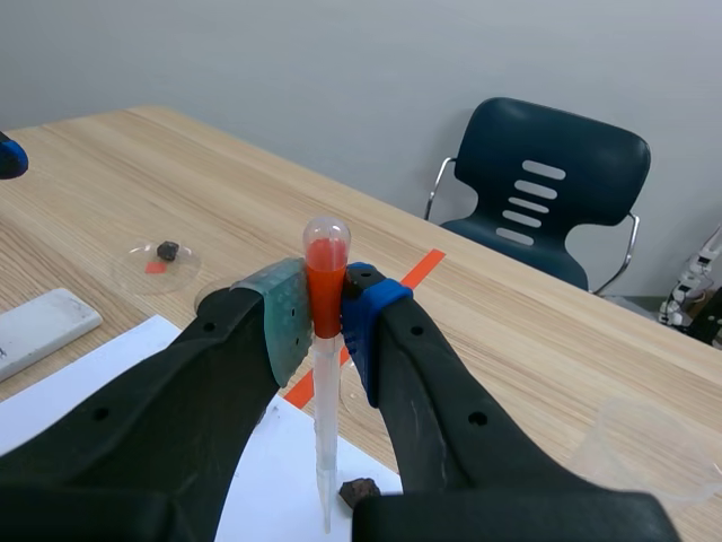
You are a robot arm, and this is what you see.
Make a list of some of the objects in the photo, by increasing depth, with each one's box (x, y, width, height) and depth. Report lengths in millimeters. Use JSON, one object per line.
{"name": "dark brown rock", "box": [340, 478, 41, 31], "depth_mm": 314}
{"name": "white paper sheet", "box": [0, 316, 402, 226], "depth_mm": 320}
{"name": "clear plastic cup", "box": [567, 399, 155, 116], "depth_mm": 328}
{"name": "clear petri dish", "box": [340, 362, 47, 72], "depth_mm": 400}
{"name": "clear petri dish", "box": [112, 241, 89, 54], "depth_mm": 486}
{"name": "dark brown rock", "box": [157, 241, 22, 21], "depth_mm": 506}
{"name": "dark blue chair", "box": [425, 98, 226, 196], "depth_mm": 1159}

